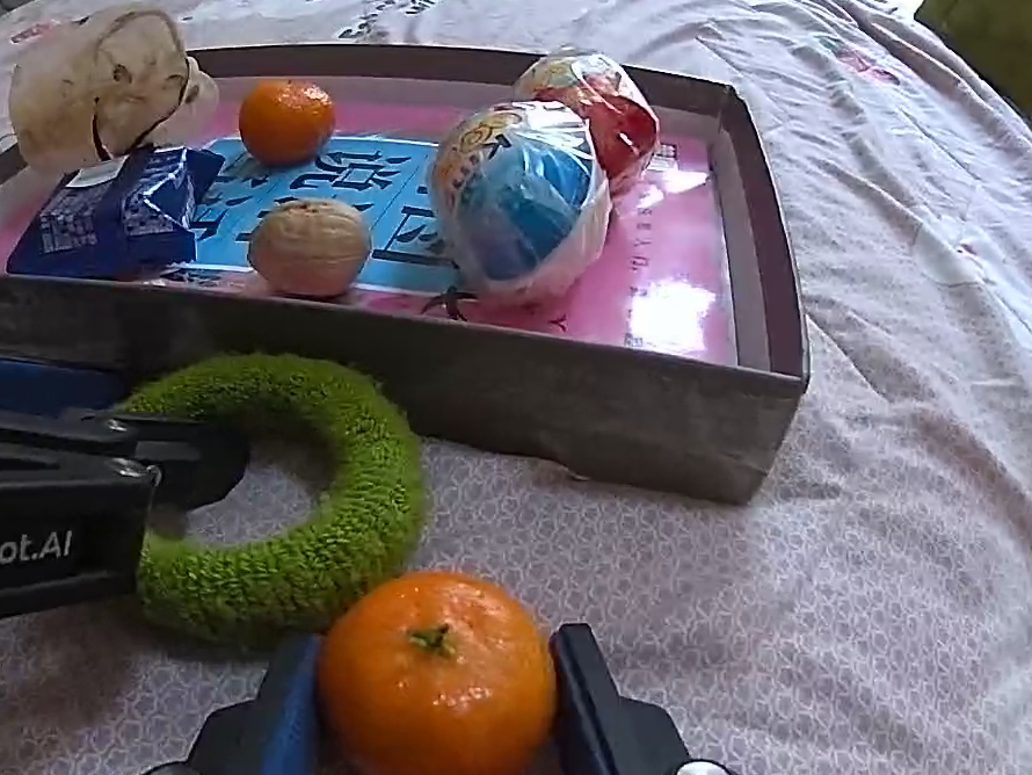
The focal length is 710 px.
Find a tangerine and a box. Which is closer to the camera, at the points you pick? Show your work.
Tangerine: pixel (437, 679), depth ≈ 9.8 cm
Box: pixel (682, 402), depth ≈ 14.2 cm
Compare the depths: 9.8 < 14.2
Closer: tangerine
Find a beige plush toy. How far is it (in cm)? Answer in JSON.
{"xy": [109, 82], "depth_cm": 21.6}
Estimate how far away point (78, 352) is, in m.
0.182
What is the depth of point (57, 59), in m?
0.212
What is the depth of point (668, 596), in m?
0.137
